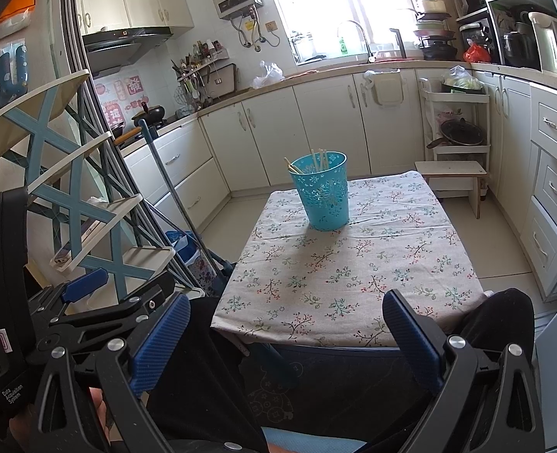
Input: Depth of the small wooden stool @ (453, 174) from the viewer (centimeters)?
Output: Around 89.0 cm
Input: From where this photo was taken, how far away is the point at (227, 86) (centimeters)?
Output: Around 177.2 cm
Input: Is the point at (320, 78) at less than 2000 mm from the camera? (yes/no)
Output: Yes
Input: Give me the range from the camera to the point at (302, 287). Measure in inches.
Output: Around 17.7 in
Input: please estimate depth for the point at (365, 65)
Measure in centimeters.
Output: Around 104.9 cm
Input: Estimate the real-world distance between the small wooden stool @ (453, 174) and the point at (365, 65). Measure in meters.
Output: Around 0.758 m
